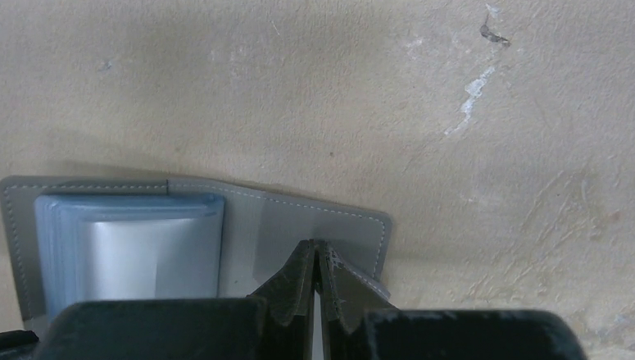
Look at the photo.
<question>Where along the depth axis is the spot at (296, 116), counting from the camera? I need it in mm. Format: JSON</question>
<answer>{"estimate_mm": 149}</answer>
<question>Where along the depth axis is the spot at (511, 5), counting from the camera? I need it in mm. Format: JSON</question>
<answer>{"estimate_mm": 129}</answer>
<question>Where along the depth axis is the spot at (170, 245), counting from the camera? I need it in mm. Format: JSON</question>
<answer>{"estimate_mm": 144}</answer>
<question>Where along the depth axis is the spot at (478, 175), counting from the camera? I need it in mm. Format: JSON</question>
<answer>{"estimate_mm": 149}</answer>
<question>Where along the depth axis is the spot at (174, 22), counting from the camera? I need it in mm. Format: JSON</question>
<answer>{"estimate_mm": 143}</answer>
